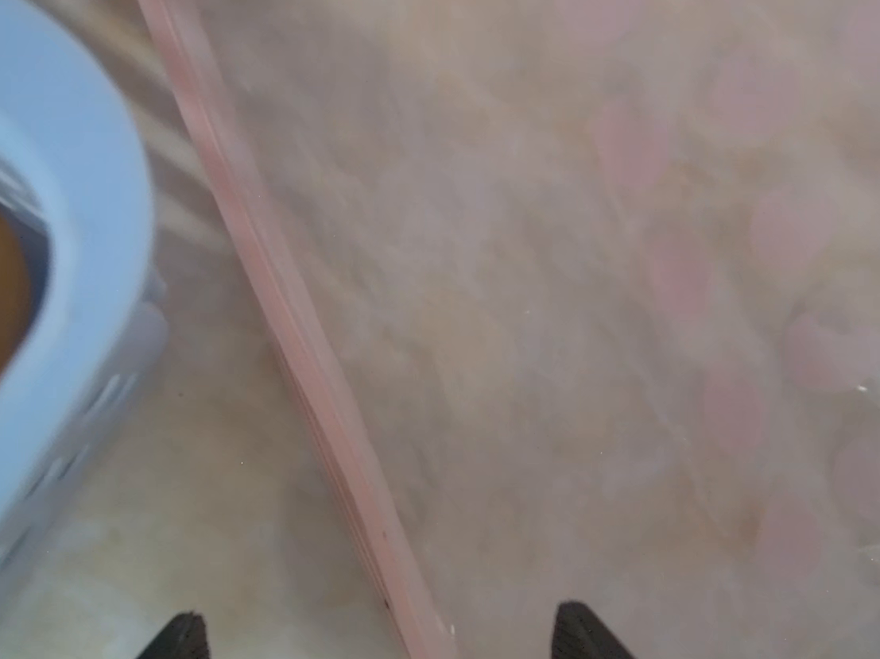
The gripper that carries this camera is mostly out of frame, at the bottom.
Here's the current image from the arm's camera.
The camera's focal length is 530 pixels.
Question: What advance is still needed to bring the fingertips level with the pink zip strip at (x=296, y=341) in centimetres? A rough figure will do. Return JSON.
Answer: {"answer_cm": 5}

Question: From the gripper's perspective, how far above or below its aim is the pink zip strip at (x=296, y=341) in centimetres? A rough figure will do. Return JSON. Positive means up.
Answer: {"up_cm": 3}

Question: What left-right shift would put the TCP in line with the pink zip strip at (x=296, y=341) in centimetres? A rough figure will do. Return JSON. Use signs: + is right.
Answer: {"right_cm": -2}

